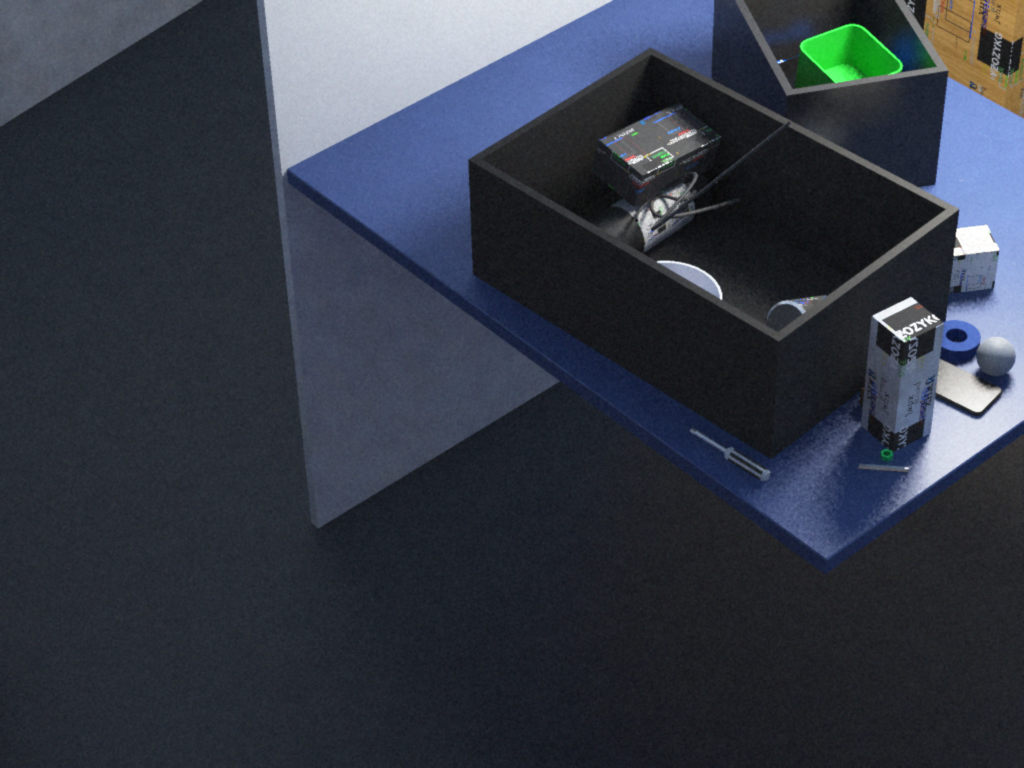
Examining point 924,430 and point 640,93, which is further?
point 640,93

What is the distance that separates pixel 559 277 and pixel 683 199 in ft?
0.895

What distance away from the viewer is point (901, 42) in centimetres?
401.3

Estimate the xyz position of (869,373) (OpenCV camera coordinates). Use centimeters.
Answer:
(50.1, -1.5, 351.6)

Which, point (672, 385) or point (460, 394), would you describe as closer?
point (672, 385)

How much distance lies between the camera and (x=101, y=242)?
207.09 inches

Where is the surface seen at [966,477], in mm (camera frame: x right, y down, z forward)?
(847, 174, 4679)

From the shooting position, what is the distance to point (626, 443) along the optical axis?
476.8cm

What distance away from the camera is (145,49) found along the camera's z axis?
19.001ft

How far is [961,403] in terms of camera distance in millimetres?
3609

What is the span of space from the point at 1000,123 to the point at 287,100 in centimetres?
116.8

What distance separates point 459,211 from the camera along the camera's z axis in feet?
13.064

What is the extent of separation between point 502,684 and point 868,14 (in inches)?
50.88

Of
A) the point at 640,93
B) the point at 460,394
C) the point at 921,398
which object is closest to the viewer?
the point at 921,398

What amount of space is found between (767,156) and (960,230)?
1.025 feet

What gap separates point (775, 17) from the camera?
4.178m

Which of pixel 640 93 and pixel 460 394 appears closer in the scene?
pixel 640 93

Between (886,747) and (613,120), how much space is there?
1157mm

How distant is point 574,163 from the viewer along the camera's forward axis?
389.8 cm

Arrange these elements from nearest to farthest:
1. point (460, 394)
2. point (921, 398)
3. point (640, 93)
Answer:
1. point (921, 398)
2. point (640, 93)
3. point (460, 394)

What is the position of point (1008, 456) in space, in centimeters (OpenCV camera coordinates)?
(93.3, 13.6, 471.9)

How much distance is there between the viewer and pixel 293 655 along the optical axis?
4.383 m

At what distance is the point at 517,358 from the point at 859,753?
1050 millimetres
